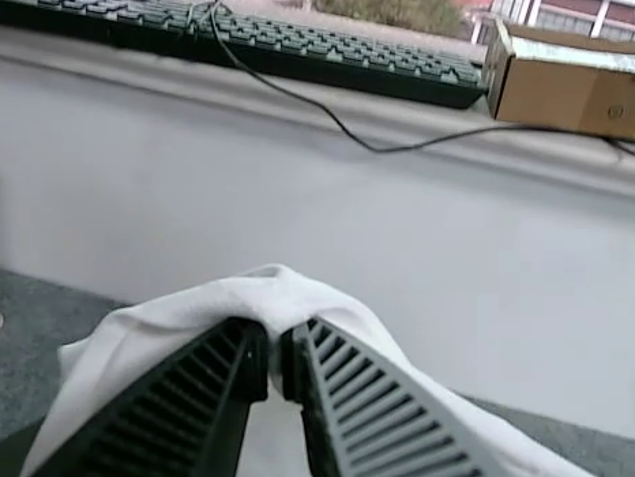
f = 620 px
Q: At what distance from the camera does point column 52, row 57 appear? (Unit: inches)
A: Roughly 19.6 inches.
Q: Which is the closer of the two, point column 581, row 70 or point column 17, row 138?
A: Point column 581, row 70.
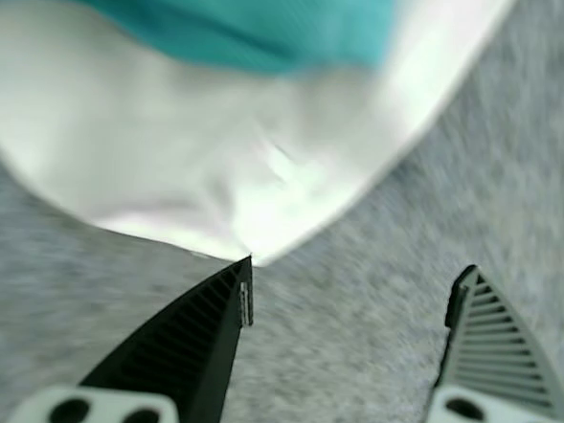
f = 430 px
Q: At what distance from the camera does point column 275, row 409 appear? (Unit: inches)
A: Roughly 6.2 inches.
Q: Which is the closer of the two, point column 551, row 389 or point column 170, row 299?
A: Point column 551, row 389.
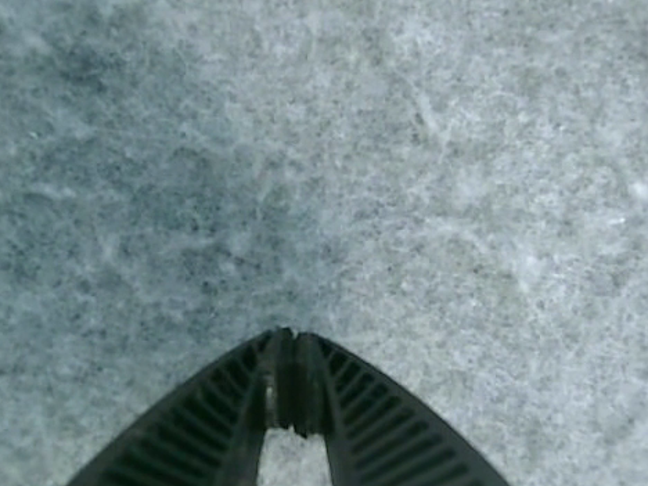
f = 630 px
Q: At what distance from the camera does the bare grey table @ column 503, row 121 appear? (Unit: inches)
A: Roughly 5.3 inches.
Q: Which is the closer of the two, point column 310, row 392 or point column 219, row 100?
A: Point column 310, row 392.
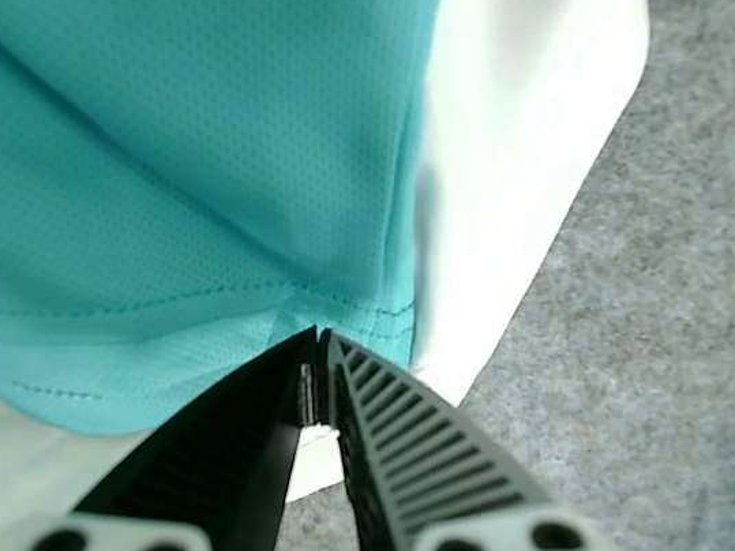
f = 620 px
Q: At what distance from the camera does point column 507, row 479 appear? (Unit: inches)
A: Roughly 3.4 inches.
